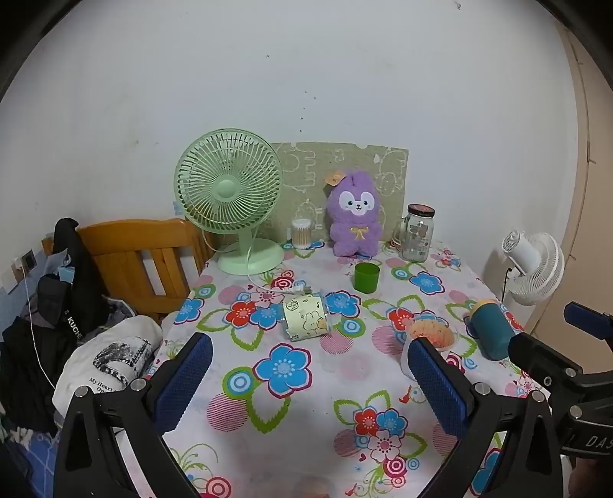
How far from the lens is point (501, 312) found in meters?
0.312

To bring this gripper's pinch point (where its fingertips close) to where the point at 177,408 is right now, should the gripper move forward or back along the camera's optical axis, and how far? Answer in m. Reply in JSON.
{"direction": "back", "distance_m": 0.063}

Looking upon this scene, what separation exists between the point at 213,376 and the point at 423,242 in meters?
0.540

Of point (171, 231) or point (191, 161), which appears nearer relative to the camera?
point (191, 161)

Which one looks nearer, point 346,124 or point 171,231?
point 346,124

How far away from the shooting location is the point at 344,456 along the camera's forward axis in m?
0.202

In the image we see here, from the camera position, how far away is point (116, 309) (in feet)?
2.265

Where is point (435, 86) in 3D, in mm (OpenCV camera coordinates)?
(369, -528, 458)

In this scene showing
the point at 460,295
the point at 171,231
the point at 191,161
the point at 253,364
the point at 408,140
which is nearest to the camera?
the point at 253,364

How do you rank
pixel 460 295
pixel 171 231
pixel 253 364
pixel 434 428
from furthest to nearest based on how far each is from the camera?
pixel 171 231 → pixel 460 295 → pixel 253 364 → pixel 434 428

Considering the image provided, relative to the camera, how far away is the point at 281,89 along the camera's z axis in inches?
18.65

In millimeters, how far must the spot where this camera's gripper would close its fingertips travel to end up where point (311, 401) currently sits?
196

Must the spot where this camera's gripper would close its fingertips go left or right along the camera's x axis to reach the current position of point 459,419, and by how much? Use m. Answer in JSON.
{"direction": "right", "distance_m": 0.050}

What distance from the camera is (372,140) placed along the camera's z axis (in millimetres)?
554

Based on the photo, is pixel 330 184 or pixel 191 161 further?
pixel 330 184

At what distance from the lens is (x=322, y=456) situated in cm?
20.3

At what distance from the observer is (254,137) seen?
14.70 inches

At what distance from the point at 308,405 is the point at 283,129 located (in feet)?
1.963

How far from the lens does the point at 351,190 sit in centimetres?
56.8

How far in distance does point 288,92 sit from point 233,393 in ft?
2.137

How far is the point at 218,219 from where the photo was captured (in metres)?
0.432

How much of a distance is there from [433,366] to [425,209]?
1.745 feet

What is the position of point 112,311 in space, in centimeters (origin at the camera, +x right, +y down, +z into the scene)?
(-77.1, 17.2, 67.4)

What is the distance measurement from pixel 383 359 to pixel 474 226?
2.190 feet

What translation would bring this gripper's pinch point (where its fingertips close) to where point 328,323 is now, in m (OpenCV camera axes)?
(0.030, 0.049, 0.213)

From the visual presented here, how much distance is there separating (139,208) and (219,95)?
1.386 ft

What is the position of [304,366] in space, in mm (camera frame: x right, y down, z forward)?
(-6, 143, 321)
